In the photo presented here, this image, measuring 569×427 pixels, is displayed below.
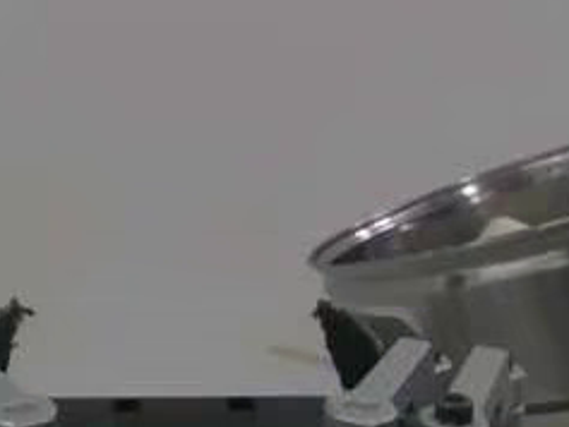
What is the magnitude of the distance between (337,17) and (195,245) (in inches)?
10.12

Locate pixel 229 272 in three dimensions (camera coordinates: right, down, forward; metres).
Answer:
(-0.053, 0.053, 0.741)

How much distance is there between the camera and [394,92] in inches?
30.96

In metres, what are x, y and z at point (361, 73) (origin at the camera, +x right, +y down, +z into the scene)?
(0.071, -0.135, 0.776)

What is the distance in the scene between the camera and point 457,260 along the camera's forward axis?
349mm

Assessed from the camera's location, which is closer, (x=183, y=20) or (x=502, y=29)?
(x=183, y=20)

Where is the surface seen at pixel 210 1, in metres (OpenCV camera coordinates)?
(-0.069, -0.199, 0.729)

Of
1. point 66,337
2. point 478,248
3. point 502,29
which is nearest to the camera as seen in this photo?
point 478,248

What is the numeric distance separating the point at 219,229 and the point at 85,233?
0.124 m

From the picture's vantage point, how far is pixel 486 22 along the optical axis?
2.678 feet

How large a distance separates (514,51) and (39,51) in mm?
466

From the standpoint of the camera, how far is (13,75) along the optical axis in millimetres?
675

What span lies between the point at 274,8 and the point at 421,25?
148 millimetres

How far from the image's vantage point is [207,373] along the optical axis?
0.737 metres

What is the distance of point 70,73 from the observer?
0.691 metres

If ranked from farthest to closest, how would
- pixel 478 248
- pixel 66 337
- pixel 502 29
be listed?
pixel 502 29 → pixel 66 337 → pixel 478 248

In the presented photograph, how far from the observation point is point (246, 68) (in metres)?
0.741

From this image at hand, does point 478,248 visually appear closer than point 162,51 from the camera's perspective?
Yes

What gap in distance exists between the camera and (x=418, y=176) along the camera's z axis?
794 mm

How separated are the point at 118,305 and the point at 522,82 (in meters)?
0.451

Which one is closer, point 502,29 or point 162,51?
point 162,51

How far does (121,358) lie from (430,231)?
1.016ft

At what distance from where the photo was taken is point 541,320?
33.6 cm
